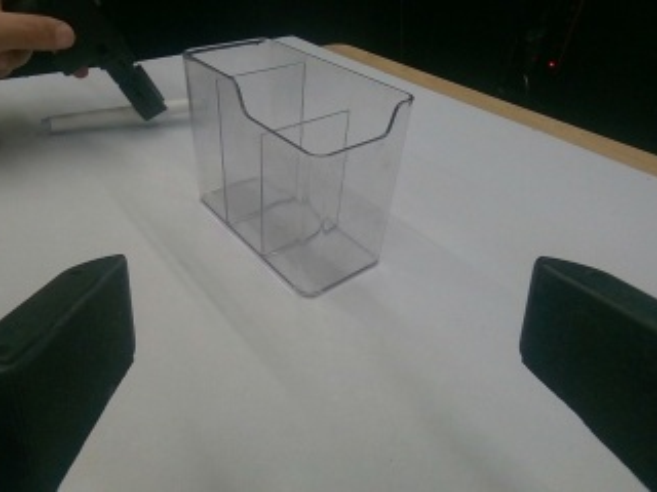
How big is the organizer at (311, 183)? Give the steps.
Actual span ≈ 12.3 cm
Opposite edges: (261, 257), (303, 52)
Span in the image = √((303 − 261)² + (257 − 52)²) = 209 px
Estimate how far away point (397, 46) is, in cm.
144.0
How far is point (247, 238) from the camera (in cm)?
27.5
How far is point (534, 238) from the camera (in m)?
0.298
